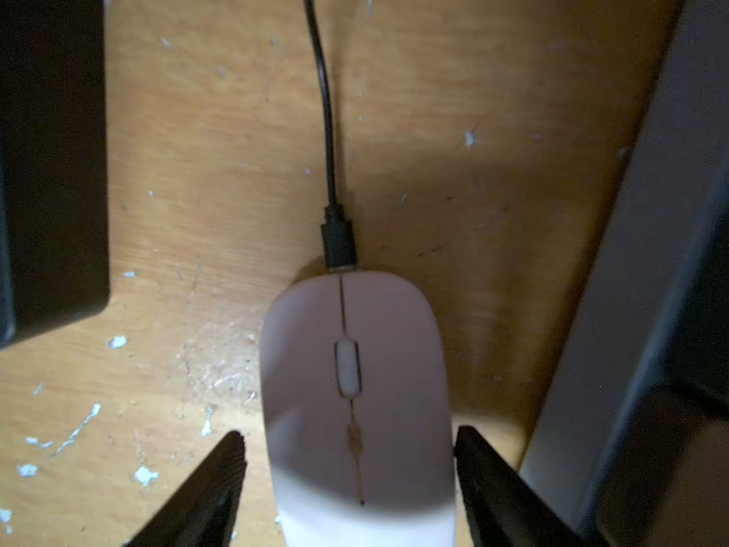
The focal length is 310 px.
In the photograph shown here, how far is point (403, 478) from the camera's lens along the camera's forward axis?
0.083m

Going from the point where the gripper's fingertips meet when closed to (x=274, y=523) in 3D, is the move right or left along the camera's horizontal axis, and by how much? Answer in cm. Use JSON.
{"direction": "left", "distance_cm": 3.0}

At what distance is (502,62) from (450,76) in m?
0.015

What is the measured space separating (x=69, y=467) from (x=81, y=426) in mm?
19

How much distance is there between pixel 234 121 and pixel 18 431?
0.469ft

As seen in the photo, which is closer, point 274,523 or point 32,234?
point 32,234

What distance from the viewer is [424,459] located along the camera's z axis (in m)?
0.084

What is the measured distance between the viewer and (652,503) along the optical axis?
70 millimetres

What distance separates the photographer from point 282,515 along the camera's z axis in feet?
0.273

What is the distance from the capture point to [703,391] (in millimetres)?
69

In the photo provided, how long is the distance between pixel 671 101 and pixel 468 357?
0.083m

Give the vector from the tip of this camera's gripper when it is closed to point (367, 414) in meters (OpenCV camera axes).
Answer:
(0.007, -0.015, -0.012)

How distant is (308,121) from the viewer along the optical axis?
0.095m

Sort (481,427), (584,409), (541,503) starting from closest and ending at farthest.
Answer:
(541,503) < (584,409) < (481,427)

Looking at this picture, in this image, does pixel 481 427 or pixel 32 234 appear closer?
pixel 32 234

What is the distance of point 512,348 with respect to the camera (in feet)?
0.358

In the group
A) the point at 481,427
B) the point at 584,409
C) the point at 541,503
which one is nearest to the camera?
the point at 541,503

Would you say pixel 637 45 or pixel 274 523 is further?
pixel 274 523

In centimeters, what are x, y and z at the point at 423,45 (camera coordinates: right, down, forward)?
(1.7, -6.3, 9.2)

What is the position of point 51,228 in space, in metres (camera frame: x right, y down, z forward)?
(-0.089, -0.012, 0.080)

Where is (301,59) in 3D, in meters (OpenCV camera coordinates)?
(-0.019, -0.061, 0.091)

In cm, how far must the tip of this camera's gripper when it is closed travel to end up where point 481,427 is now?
5.2

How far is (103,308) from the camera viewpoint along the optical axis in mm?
103

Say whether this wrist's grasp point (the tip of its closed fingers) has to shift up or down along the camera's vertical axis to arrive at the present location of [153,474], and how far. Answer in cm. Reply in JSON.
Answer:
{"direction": "down", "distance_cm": 2.5}

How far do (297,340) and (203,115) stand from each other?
0.239 feet

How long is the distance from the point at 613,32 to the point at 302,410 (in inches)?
5.24

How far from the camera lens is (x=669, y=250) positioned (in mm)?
75
